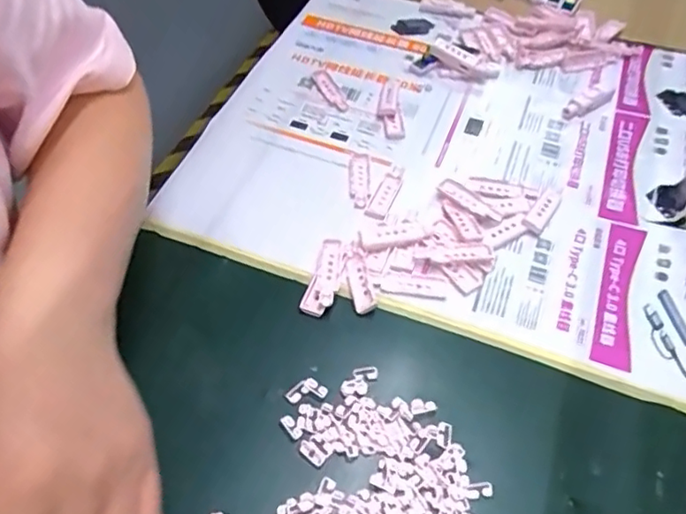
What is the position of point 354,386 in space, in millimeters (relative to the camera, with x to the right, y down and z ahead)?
(7, 78, 365)

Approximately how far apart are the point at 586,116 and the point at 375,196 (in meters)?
0.218

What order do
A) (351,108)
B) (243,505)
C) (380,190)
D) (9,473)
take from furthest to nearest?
(351,108) > (380,190) > (243,505) > (9,473)

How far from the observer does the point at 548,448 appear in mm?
348

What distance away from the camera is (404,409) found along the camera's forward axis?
0.358 m

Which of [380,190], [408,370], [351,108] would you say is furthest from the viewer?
[351,108]

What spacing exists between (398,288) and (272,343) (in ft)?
0.303

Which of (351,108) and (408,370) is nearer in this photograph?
(408,370)

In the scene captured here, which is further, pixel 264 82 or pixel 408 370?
pixel 264 82

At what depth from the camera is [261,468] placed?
1.101 feet

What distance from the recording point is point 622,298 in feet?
1.358

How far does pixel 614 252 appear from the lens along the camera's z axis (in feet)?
1.441

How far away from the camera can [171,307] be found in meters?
0.386

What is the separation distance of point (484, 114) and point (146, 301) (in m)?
0.324

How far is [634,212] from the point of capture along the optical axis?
1.497 ft

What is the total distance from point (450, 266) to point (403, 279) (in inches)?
1.36

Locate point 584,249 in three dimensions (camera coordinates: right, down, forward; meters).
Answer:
(0.175, -0.005, 0.439)

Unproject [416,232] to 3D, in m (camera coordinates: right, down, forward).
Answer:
(0.053, -0.017, 0.432)

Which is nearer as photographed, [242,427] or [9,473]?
[9,473]

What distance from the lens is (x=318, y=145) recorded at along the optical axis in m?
0.498

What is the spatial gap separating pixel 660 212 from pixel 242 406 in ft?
1.100

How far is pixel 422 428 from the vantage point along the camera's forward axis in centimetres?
35.2

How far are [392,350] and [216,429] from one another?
0.118m
